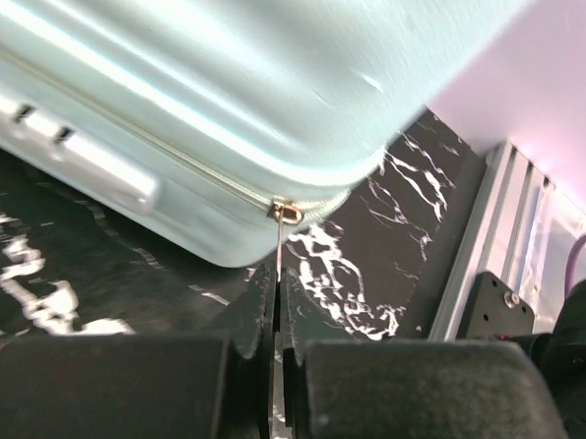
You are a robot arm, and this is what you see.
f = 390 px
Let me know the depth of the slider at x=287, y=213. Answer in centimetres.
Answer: Around 16.3 cm.
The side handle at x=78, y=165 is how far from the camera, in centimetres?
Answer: Around 17.1 cm.
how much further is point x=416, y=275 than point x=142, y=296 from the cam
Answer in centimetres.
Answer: Around 10.5 cm.
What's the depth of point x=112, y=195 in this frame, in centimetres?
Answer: Around 18.3 cm.
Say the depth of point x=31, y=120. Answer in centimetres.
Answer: Around 16.1 cm.
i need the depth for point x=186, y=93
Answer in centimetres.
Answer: Around 13.9 cm.
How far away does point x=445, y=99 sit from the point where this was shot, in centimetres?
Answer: Around 49.2 cm.
